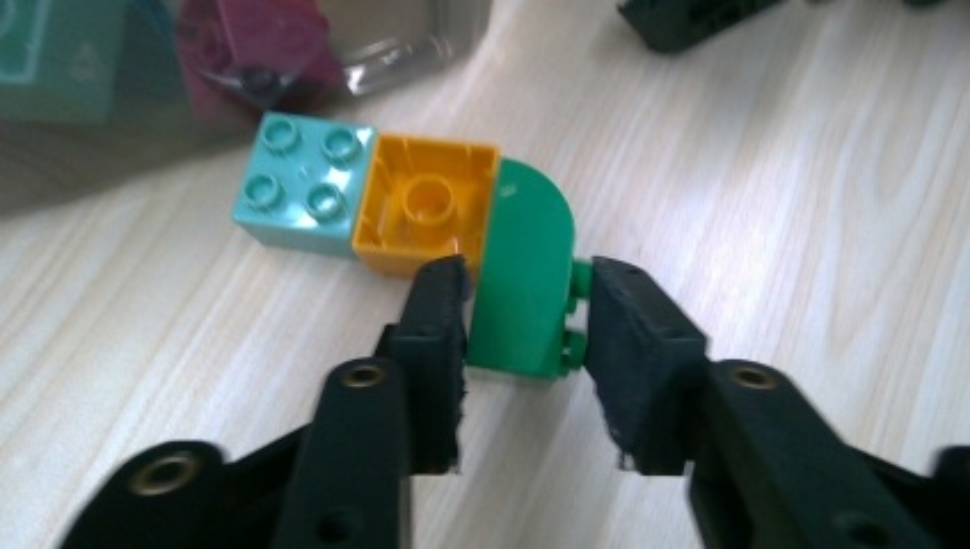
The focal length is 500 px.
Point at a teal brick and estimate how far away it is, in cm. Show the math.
Position in the image: (305, 179)
Opposite edges: (245, 172), (359, 194)
Apparent size = √((359 − 245)² + (194 − 172)²) = 116 px
Real size ≈ 3.1 cm
Distance from the camera = focal length × real size ÷ apparent size = 500 × 3.1 ÷ 116 = 13.4 cm
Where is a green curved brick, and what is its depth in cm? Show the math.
Position in the image: (522, 344)
Opposite edges: (484, 261), (585, 278)
Apparent size = √((585 − 484)² + (278 − 261)²) = 102 px
Real size ≈ 2.1 cm
Distance from the camera = focal length × real size ÷ apparent size = 500 × 2.1 ÷ 102 = 10.3 cm
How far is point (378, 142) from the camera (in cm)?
12.5
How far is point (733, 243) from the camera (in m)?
0.143
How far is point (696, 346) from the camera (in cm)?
7.2
